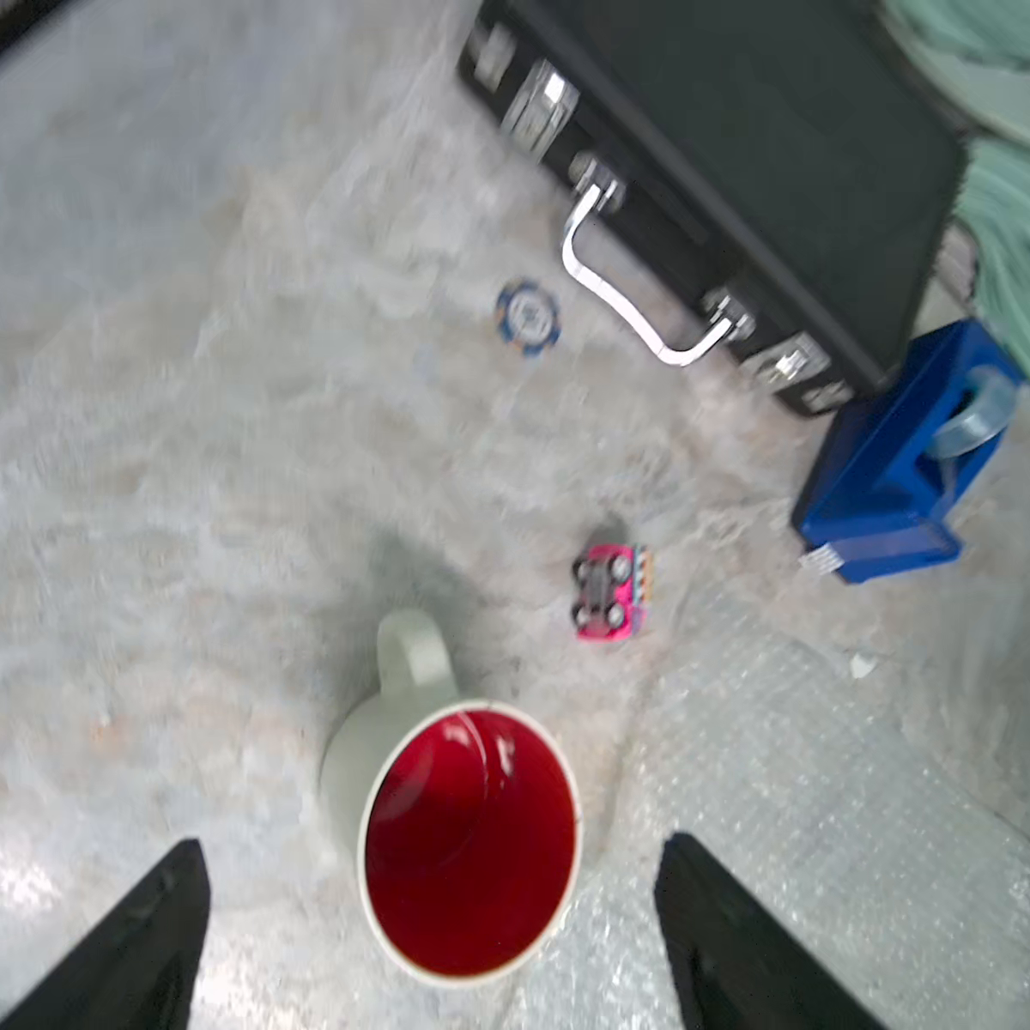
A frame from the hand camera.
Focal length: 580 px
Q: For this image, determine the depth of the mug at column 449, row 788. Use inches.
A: approx. 10.0 in
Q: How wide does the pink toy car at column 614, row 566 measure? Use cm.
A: approx. 3.4 cm
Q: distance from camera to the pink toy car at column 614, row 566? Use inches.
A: approx. 11.8 in
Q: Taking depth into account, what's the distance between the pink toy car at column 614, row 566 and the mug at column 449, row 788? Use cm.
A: approx. 13.2 cm
